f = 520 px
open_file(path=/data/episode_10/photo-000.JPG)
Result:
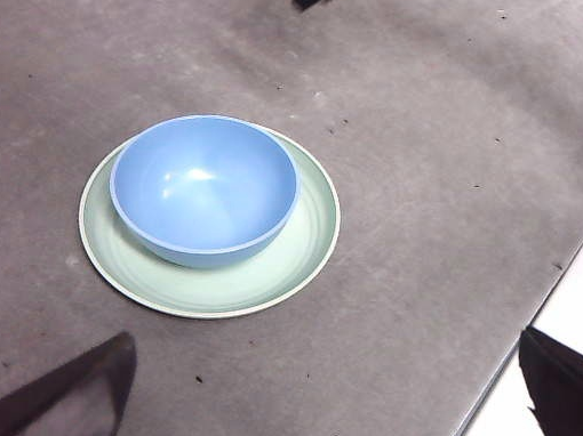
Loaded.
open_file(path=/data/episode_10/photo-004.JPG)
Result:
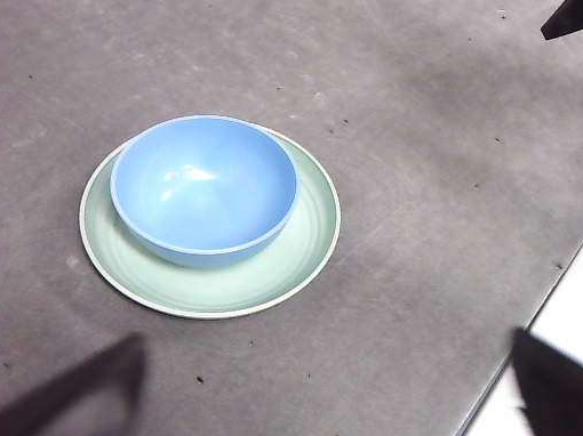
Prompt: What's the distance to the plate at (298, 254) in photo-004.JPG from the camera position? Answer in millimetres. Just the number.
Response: 417

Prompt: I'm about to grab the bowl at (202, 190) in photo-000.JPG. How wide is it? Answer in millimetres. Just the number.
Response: 132

